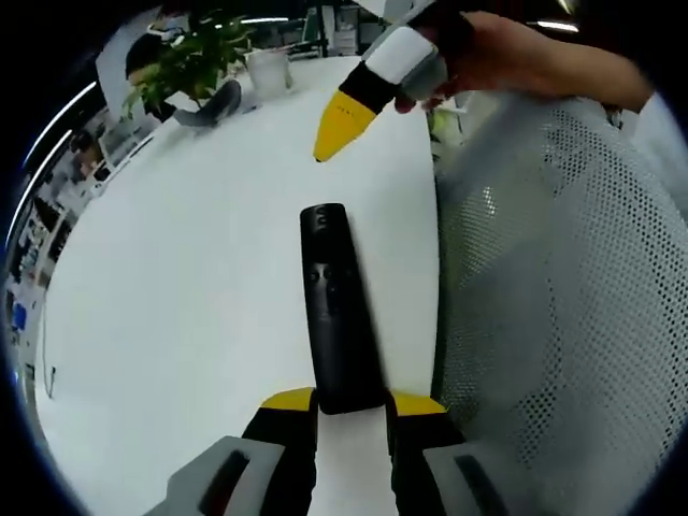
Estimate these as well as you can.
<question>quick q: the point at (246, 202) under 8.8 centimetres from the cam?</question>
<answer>No.</answer>
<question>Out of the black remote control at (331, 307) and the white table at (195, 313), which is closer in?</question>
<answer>The black remote control.</answer>
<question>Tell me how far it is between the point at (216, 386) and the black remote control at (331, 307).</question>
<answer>10.3 centimetres.</answer>
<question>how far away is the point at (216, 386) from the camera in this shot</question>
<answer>12.2 centimetres.</answer>
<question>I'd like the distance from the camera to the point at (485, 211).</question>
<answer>14.7 centimetres.</answer>
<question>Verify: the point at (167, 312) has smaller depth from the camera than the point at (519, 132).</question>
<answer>No.</answer>
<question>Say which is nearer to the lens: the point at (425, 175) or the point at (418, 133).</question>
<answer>The point at (425, 175).</answer>
